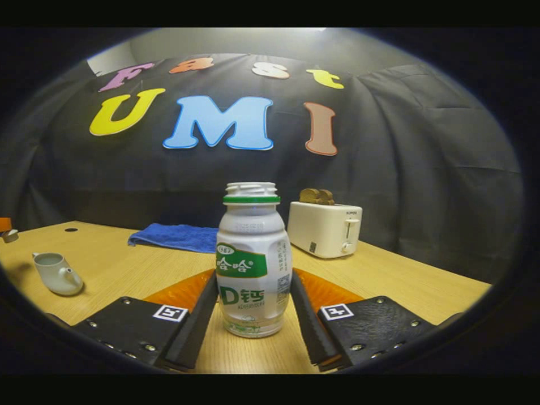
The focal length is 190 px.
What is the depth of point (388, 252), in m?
0.444
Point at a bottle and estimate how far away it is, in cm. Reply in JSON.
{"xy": [252, 239], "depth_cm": 11.6}
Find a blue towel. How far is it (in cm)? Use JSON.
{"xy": [179, 237], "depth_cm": 45.9}
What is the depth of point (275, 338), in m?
0.147
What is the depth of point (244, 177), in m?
0.567
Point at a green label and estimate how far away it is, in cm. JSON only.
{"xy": [240, 264], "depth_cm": 11.7}
